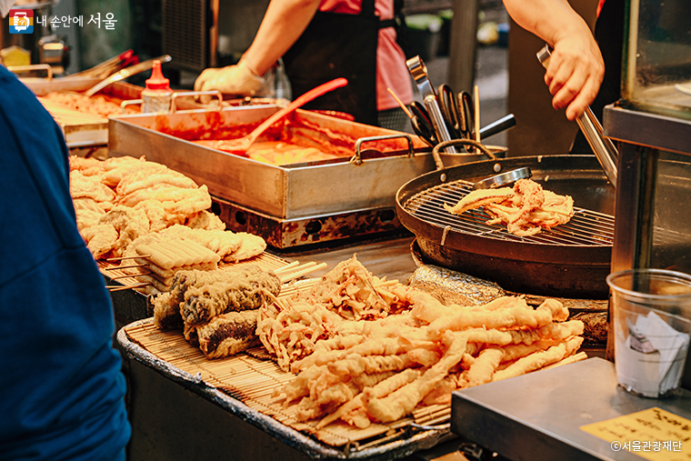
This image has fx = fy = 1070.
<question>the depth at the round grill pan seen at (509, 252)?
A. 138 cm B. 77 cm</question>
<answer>A.</answer>
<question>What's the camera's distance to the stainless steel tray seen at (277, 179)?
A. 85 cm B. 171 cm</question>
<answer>B.</answer>
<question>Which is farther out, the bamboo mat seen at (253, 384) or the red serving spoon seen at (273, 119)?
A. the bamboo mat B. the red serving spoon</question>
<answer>B.</answer>
